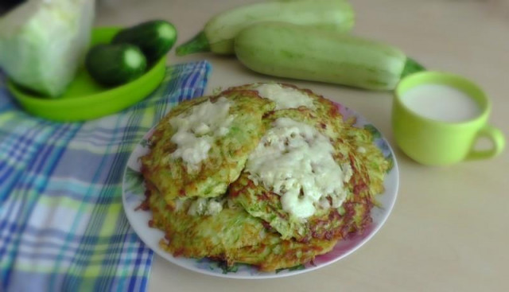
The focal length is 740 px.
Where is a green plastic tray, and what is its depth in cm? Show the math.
Pixel: (90, 92)
Endpoints: (25, 108), (165, 72)
Span in the image = sqrt((165 - 25)^2 + (108 - 72)^2) = 145 px
Physical span: about 17.0 cm
Distance from the camera = focal length * physical span / span in the image = 740 * 17.0 / 145 = 86.8 cm
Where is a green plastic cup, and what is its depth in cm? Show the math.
Pixel: (441, 132)
Endpoints: (392, 107), (503, 146)
Span in the image = sqrt((503 - 392)^2 + (146 - 107)^2) = 118 px
Physical span: about 11.6 cm
Distance from the camera = focal length * physical span / span in the image = 740 * 11.6 / 118 = 72.7 cm
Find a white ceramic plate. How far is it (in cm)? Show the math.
Pixel: (249, 270)
Endpoints: (132, 223), (392, 206)
Span in the image = sqrt((392 - 132)^2 + (223 - 206)^2) = 261 px
Physical span: about 24.0 cm
Distance from the camera = focal length * physical span / span in the image = 740 * 24.0 / 261 = 68.0 cm
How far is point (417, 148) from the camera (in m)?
0.735
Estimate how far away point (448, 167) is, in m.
0.758
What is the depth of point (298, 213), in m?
0.638
